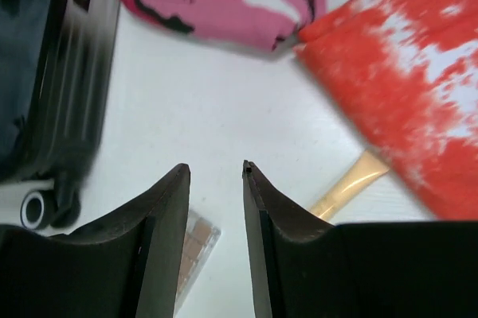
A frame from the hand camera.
Please say if the luggage located at (44, 115) is on the left or right of the tool. -> The luggage located at (44, 115)? left.
After going 300 millimetres forward, am I still short of the luggage located at (44, 115)? Return a boolean. -> False
